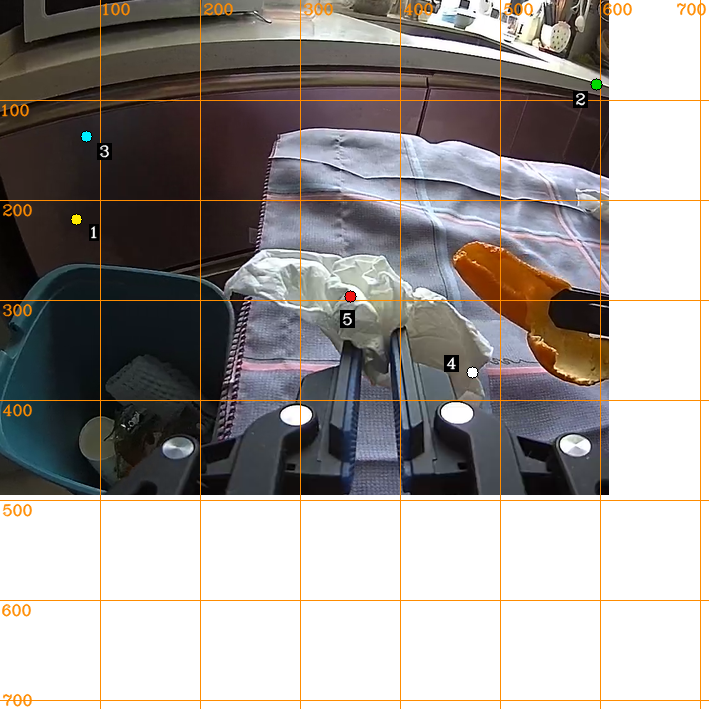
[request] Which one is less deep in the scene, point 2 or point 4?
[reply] Point 4, it seems.
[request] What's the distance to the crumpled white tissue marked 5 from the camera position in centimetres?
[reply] Roughly 11.5 centimetres.
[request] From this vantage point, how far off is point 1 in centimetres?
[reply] Roughly 50.7 centimetres from the viewpoint.
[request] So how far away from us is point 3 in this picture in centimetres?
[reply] That's 44.2 centimetres.
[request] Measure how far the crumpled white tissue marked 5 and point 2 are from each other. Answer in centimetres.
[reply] Looks like 125.9 centimetres.
